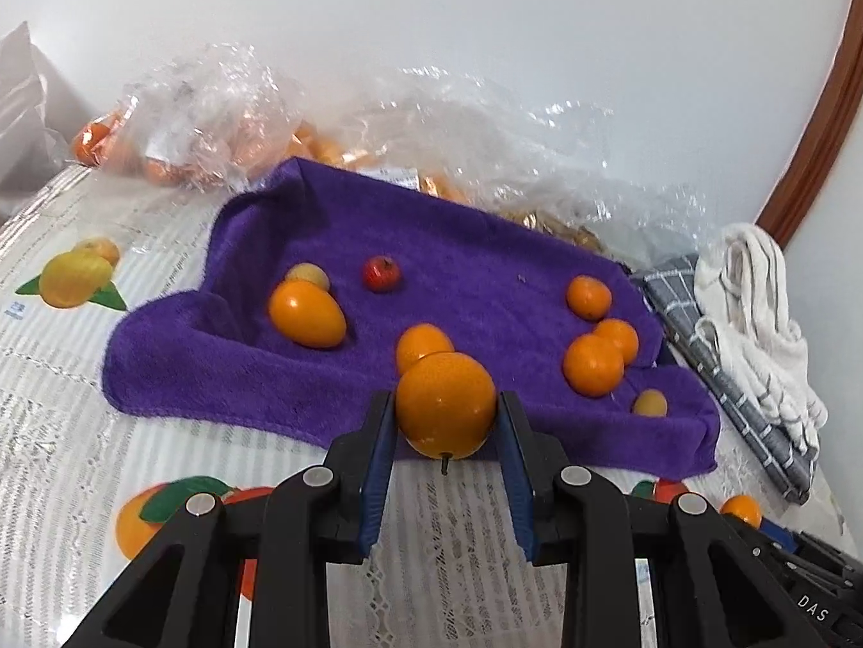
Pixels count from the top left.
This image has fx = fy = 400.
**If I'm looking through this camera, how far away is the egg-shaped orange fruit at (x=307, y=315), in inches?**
Somewhere near 7.3 inches.

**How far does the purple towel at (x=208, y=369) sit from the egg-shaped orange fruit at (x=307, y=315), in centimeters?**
5.9 centimeters

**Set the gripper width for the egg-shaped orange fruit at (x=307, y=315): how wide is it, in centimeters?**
3.0 centimeters or so.

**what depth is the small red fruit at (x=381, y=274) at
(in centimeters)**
I'd estimate 24.4 centimeters.

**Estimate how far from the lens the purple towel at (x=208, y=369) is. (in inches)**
5.4 inches.

